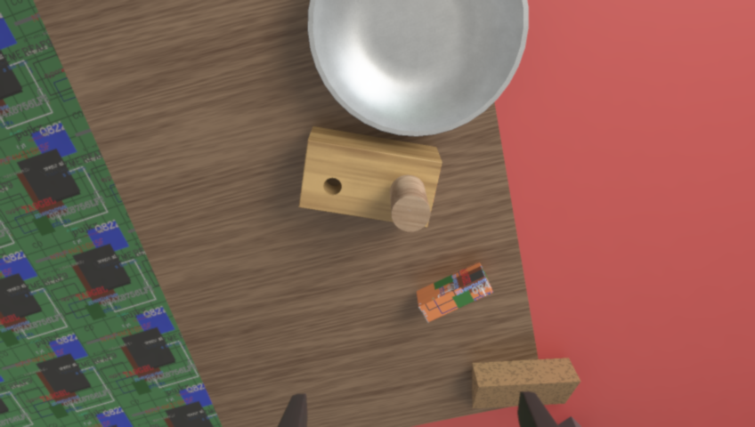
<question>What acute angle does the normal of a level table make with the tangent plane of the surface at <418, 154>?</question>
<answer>1°</answer>
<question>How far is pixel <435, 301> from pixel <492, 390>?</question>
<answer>96 mm</answer>
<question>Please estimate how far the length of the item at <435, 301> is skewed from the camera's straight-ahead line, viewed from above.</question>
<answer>63°</answer>
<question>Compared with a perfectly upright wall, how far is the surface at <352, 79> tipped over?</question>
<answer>47°</answer>
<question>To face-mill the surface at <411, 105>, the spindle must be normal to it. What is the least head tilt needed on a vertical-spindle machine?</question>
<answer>40°</answer>
